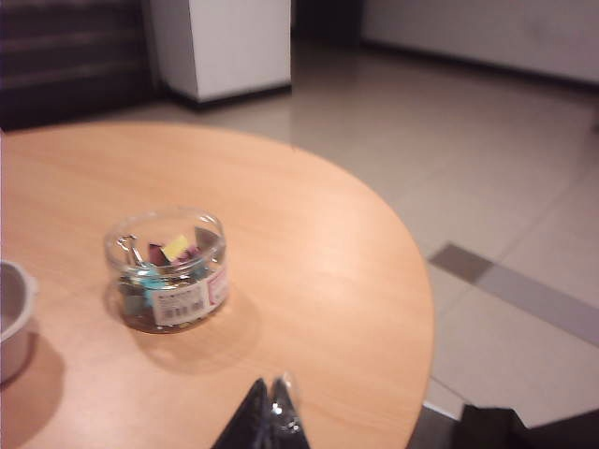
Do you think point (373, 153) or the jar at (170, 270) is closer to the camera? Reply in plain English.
Checking point (373, 153) against the jar at (170, 270), the one with less depth is the jar at (170, 270).

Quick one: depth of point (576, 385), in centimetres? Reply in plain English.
Seen from the camera, point (576, 385) lies at a depth of 121.5 cm.

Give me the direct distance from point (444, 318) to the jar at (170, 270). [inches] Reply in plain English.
The estimated distance from the jar at (170, 270) to point (444, 318) is 50.2 in.

